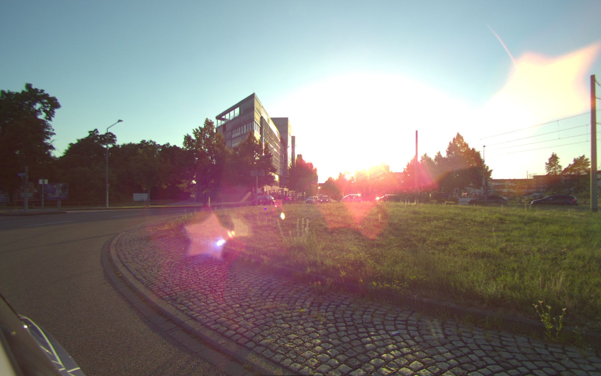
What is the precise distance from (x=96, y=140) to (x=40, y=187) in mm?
29229

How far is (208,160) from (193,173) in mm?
6067

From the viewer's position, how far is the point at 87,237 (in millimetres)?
10761

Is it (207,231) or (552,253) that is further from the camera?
(207,231)

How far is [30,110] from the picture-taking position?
40.4 metres

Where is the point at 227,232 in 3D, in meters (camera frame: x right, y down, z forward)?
(-2.07, 1.34, 9.48)

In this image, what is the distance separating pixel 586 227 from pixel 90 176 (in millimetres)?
61917

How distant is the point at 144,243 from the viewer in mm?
8812

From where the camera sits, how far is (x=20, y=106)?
40.1 meters

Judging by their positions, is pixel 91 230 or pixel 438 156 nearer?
pixel 91 230

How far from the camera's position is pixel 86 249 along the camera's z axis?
8.31 metres

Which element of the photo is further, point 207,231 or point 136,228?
point 136,228

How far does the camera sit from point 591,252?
5464 mm

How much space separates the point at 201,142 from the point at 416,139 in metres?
31.7

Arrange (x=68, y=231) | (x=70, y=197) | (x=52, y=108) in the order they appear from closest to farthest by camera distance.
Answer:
(x=68, y=231) → (x=52, y=108) → (x=70, y=197)

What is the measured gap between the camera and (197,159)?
45858 mm

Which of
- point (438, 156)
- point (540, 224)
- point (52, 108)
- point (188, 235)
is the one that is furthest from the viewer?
point (438, 156)

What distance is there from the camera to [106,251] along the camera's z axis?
795cm

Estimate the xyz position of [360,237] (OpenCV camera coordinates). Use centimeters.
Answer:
(170, 131, 823)

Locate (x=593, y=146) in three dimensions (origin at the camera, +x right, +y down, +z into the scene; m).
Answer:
(18.64, -2.46, 19.60)

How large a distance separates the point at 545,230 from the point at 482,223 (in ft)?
7.09

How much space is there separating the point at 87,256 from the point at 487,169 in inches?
2953

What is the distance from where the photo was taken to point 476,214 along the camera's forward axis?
13.8 metres
